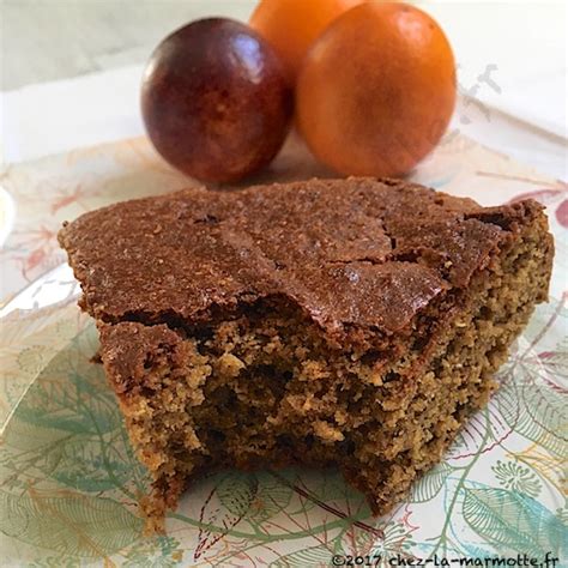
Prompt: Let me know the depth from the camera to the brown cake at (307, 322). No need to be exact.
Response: 30 centimeters

